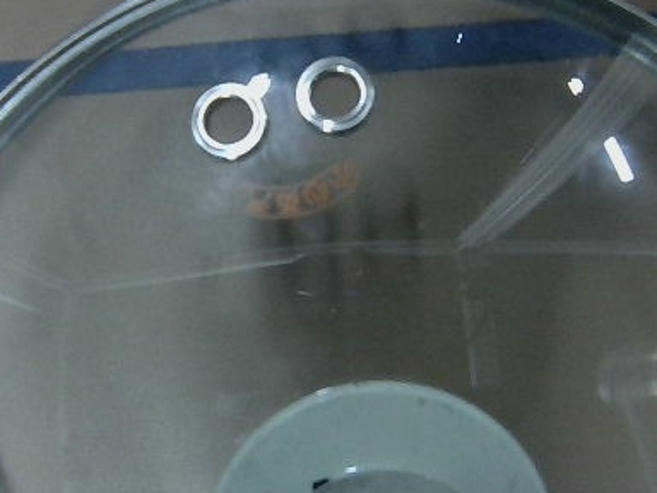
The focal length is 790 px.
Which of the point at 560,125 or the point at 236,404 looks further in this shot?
the point at 236,404

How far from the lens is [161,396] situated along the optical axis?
216 mm

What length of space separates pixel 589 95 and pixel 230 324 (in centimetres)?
10.8

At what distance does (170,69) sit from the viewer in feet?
0.638

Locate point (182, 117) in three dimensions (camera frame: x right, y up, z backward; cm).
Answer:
(-3.6, 3.2, -19.6)

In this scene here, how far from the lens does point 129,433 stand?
0.219 m

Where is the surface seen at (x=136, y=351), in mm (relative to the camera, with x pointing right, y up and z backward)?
(-52, -29, -214)

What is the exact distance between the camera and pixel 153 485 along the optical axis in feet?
0.728

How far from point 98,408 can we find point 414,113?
0.384 feet

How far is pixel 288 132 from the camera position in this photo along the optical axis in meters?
0.197

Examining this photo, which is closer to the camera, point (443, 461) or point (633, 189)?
point (443, 461)

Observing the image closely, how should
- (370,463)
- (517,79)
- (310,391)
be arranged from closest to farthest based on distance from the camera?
(370,463)
(517,79)
(310,391)

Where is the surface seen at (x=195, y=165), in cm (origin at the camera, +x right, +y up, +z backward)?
(-3.3, 2.0, -19.9)

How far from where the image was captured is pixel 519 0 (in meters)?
0.188

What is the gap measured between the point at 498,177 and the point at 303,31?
60 mm

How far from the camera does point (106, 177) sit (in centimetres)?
20.0

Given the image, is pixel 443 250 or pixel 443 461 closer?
pixel 443 461

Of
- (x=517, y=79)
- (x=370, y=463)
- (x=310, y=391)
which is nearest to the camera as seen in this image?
(x=370, y=463)

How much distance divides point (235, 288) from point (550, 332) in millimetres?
83

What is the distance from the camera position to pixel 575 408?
0.211 meters

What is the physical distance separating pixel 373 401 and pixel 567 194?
7.7cm

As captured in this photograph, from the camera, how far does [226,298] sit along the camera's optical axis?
209 millimetres
